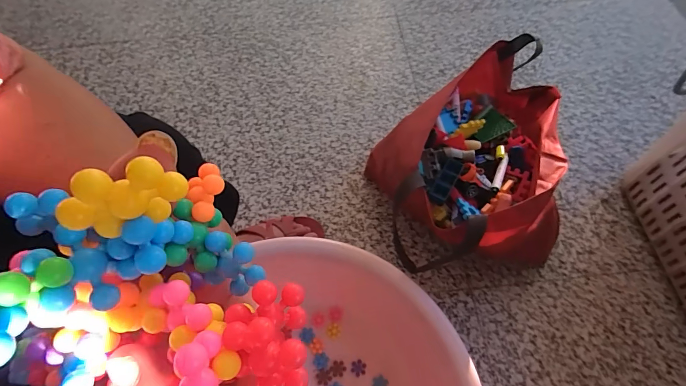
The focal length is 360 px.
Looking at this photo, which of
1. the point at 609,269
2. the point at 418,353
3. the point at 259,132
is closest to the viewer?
the point at 418,353

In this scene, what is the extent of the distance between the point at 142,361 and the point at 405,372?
1.868ft

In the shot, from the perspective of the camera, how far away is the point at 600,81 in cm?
91.4

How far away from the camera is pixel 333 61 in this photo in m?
0.983

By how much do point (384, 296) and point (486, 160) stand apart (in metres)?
0.287

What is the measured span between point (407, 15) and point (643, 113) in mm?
658

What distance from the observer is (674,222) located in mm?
615

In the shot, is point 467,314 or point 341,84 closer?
point 467,314

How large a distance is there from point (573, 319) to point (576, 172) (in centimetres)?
32.0

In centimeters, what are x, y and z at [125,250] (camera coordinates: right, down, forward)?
(-6.2, 1.6, 10.2)

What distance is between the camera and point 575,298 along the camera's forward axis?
662 mm

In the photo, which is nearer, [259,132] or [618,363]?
[618,363]

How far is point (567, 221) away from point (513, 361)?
1.014 ft

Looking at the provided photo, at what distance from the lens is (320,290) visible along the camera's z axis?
0.624m

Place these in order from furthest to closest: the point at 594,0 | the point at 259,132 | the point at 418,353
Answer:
the point at 594,0
the point at 259,132
the point at 418,353

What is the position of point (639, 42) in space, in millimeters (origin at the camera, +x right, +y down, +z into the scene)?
(800, -406, 975)

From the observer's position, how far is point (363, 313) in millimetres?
640

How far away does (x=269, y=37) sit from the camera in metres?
1.048

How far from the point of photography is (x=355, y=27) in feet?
3.428

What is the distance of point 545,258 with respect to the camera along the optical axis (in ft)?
2.271

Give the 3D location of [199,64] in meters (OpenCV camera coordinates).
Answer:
(-0.411, -0.368, 1.035)

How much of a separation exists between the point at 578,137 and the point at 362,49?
0.584 metres

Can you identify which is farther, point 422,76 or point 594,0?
point 594,0
